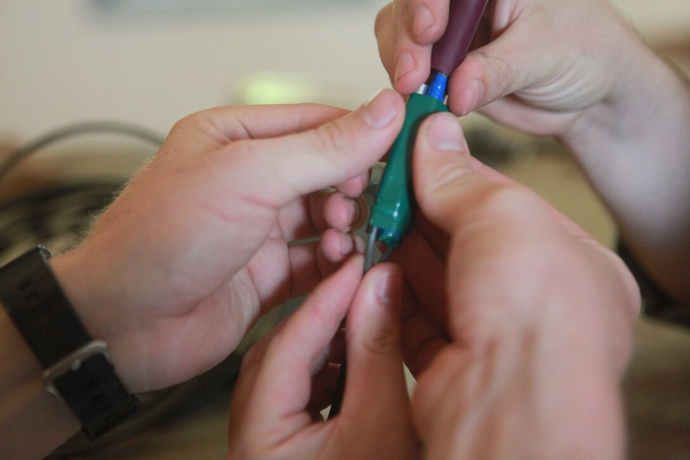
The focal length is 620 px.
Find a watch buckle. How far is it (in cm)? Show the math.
Pixel: (72, 364)
Edges: (44, 384), (104, 342)
Apparent size = sqrt((104 - 44)**2 + (384 - 342)**2) = 73 px
True size ~ 2.6 cm
Depth = focal length * true size / apparent size = 620 * 2.6 / 73 = 22.1 cm
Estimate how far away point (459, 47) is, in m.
0.23
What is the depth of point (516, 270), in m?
0.17
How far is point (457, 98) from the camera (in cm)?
22.9
